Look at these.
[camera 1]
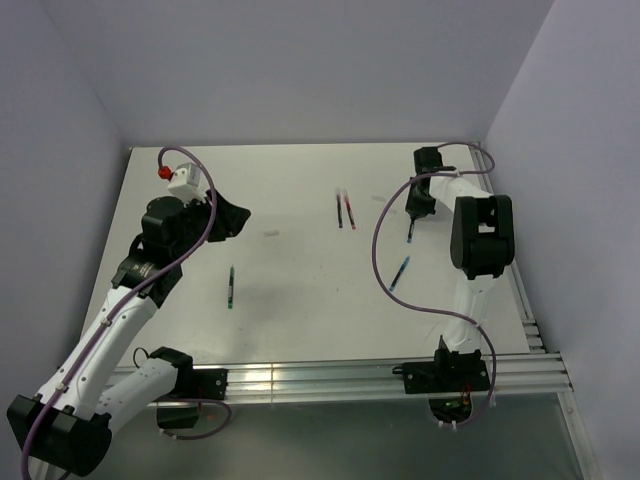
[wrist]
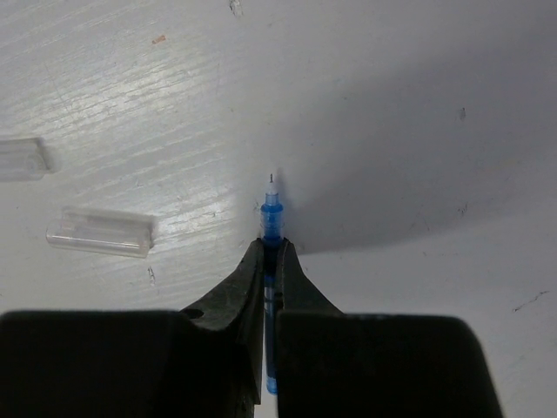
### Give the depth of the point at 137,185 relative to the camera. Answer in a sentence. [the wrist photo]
The z-distance from the camera to the point at 137,185 is 0.139 m.

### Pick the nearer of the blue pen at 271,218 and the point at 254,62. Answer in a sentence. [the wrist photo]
Between the blue pen at 271,218 and the point at 254,62, the one that comes first in depth is the point at 254,62.

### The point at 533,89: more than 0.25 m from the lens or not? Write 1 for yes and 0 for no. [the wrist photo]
0

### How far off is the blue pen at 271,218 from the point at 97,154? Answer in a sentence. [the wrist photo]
The estimated distance from the blue pen at 271,218 to the point at 97,154 is 0.073 m.

